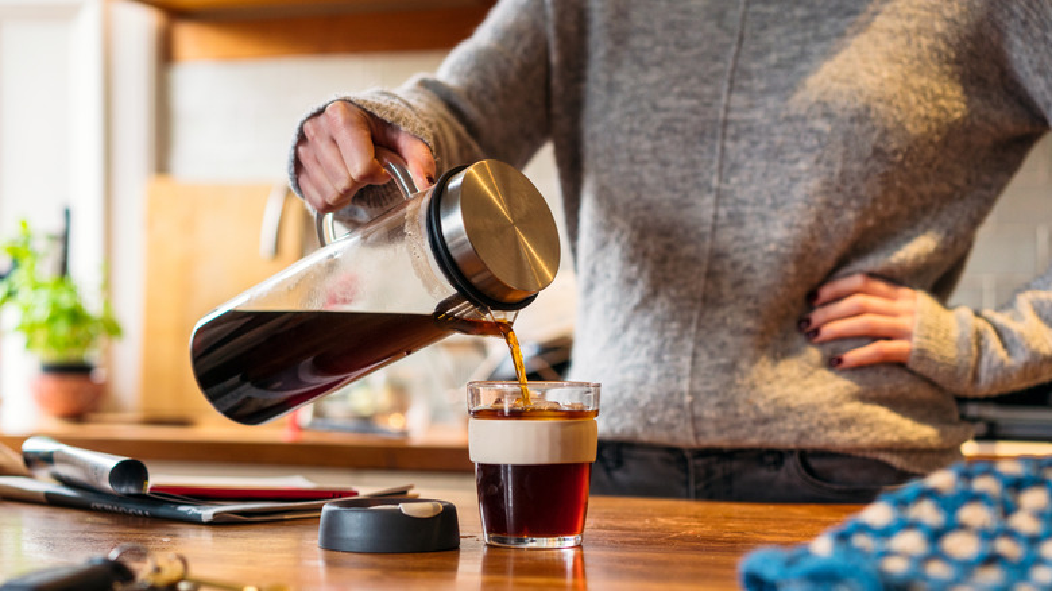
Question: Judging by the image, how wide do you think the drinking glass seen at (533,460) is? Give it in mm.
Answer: roughly 81 millimetres

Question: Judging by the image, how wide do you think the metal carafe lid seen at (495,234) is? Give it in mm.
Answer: roughly 97 millimetres

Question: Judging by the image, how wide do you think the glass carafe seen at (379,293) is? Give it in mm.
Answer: roughly 110 millimetres

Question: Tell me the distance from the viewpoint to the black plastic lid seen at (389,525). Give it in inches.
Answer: roughly 41.5 inches

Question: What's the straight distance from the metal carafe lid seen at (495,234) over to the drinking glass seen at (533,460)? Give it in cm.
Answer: roughly 14.9 centimetres

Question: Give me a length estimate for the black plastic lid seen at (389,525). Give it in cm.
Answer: roughly 9.0 centimetres

